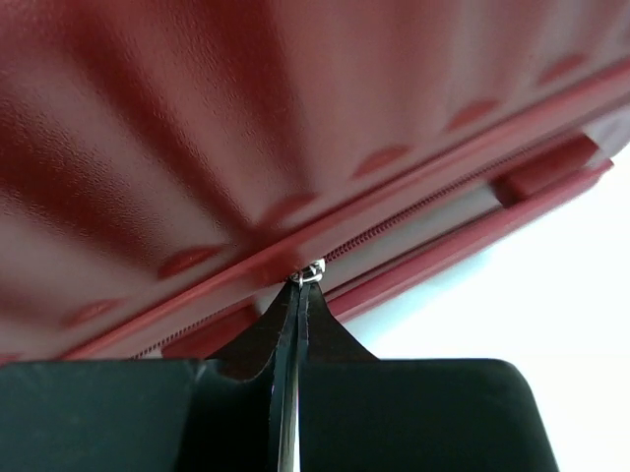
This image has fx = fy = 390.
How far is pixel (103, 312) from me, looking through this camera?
4.4 in
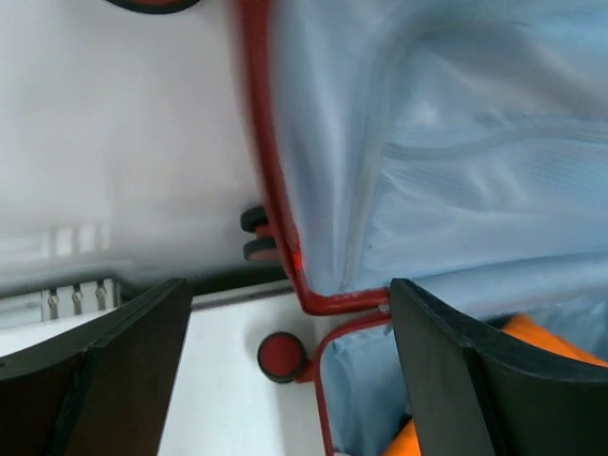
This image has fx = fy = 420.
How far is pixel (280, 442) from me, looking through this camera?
19.2 in
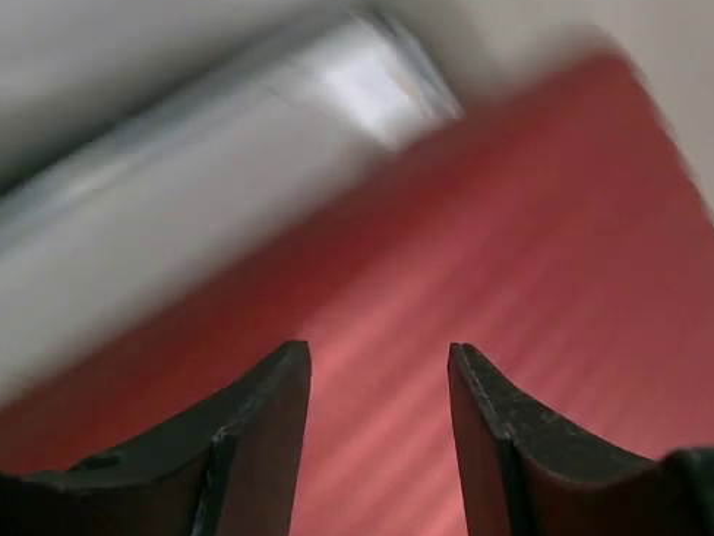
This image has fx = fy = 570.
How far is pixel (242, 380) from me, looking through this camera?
4.5 in
